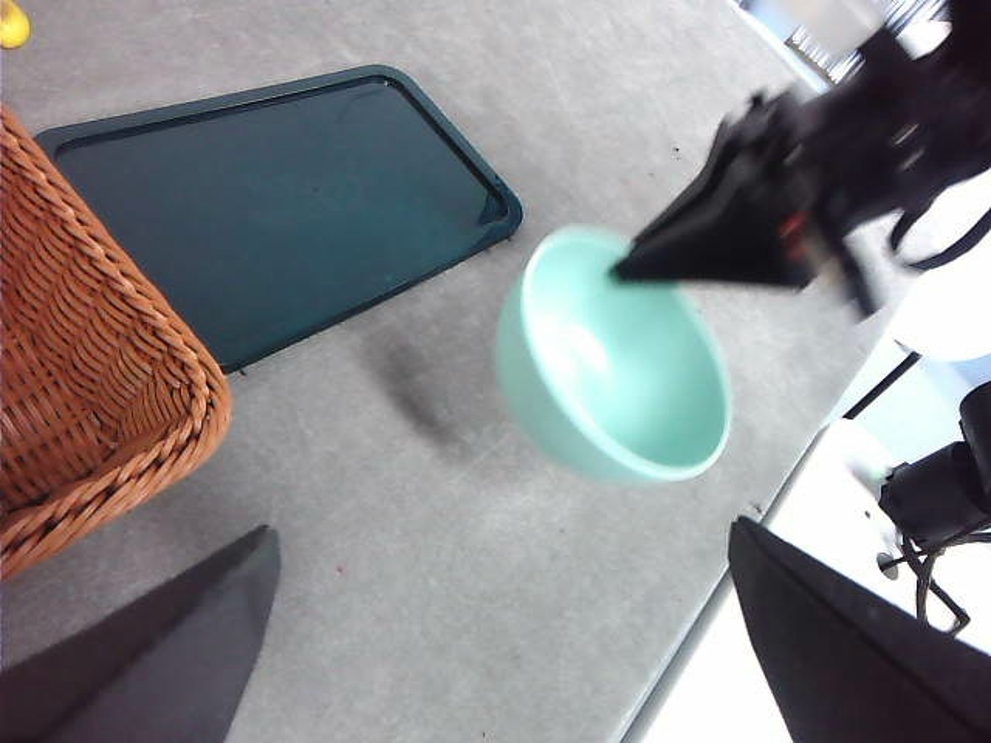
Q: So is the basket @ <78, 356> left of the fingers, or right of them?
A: left
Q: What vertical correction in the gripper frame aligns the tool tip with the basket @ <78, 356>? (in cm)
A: down: 2.7
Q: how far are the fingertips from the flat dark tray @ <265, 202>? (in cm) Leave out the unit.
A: 34.6
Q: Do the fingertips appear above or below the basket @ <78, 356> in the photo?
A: below
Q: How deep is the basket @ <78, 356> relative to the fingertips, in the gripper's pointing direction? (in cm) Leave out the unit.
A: 17.5
